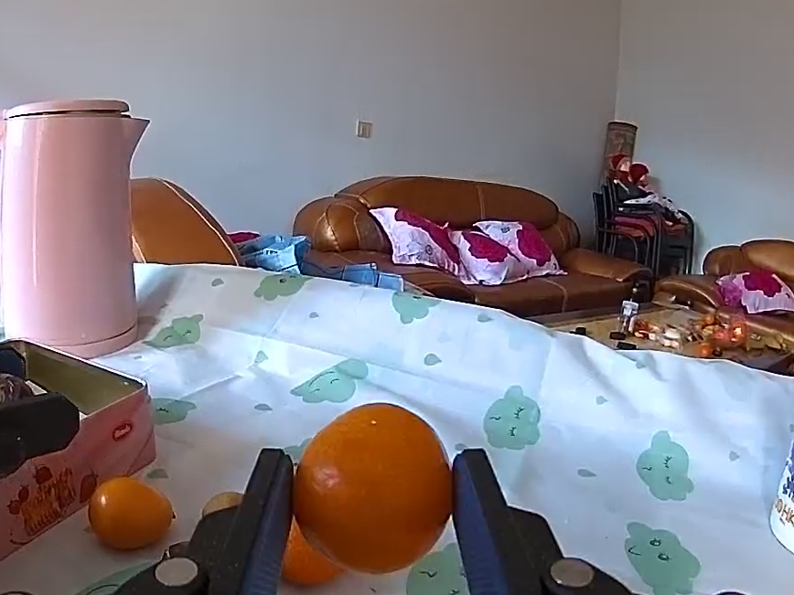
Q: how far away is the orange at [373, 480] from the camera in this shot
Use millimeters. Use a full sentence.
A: The distance from the camera to the orange at [373, 480] is 110 mm.
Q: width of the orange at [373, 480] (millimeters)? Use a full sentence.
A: Measured across, the orange at [373, 480] comes to 34 mm.
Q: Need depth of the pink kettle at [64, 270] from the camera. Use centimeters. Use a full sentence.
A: Measured from the camera, the pink kettle at [64, 270] is 43.7 cm away.
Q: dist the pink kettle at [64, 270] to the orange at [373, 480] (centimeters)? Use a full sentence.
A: The 3D distance between the pink kettle at [64, 270] and the orange at [373, 480] comes to 42.8 cm.
